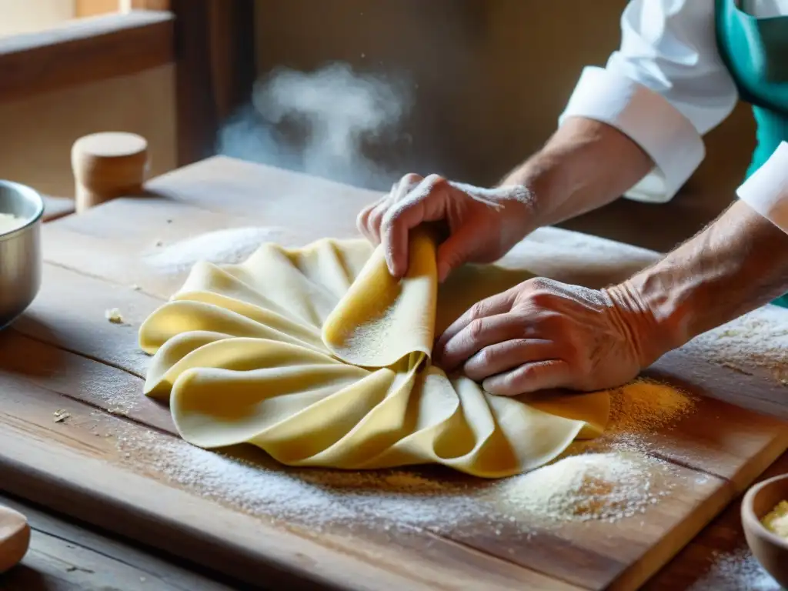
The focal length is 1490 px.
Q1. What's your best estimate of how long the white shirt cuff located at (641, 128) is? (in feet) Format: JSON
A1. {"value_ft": 0.5}

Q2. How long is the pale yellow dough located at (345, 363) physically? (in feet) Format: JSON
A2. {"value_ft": 1.1}

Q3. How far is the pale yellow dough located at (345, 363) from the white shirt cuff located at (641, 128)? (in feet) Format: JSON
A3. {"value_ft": 1.5}

